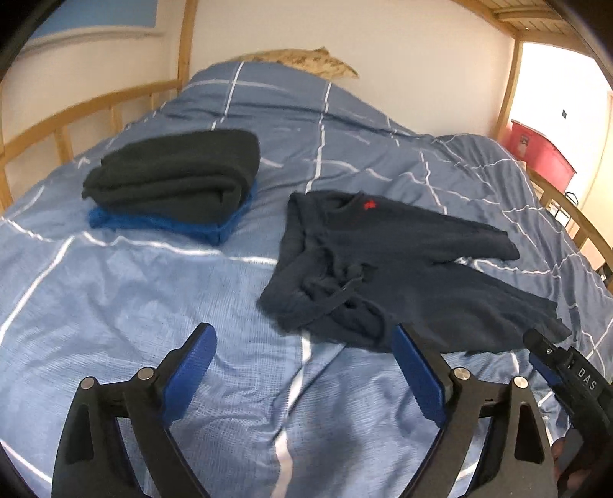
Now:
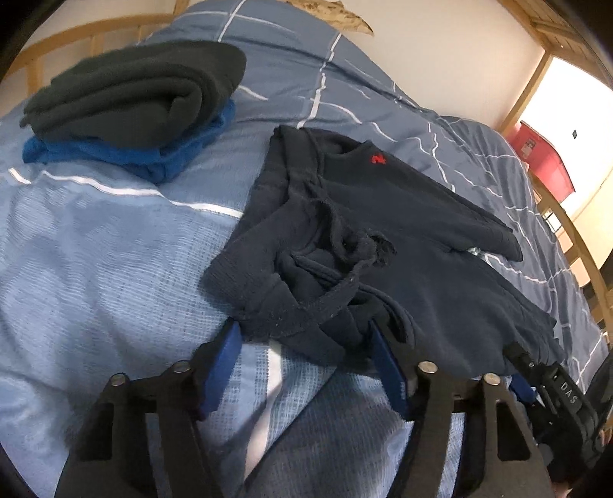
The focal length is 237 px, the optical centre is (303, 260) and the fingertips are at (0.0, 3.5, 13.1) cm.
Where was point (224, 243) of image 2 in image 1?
[269, 279]
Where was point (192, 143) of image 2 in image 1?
[235, 215]
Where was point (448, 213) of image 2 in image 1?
[436, 234]
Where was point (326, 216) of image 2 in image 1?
[330, 256]
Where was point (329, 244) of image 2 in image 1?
[333, 272]
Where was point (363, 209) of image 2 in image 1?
[359, 246]
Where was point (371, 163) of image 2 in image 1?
[364, 210]
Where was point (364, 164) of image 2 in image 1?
[358, 212]
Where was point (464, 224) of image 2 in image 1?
[453, 240]
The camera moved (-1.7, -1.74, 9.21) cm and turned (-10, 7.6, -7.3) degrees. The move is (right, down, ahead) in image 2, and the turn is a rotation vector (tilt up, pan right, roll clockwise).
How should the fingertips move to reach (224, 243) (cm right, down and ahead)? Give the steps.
In image 1: (269, 279)
Lens distortion: too large to triangulate
Depth ≈ 14.8 cm
Right of the camera ≈ -5.2 cm
Down from the camera ≈ -1.2 cm
Offset = (right, down, depth) − fingertips = (-5.2, -1.2, 14.8) − (0.0, 3.5, 13.1) = (-5.2, -4.7, 1.7) cm
Would closing now pinch that exact spot? no
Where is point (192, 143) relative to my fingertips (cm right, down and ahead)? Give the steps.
In image 1: (235, 215)
Lens distortion: too large to triangulate
Depth ≈ 17.3 cm
Right of the camera ≈ -9.8 cm
Down from the camera ≈ -10.3 cm
Offset = (right, down, depth) − fingertips = (-9.8, -10.3, 17.3) − (0.0, 3.5, 13.1) = (-9.8, -13.8, 4.2) cm
Would closing now pinch that exact spot? no
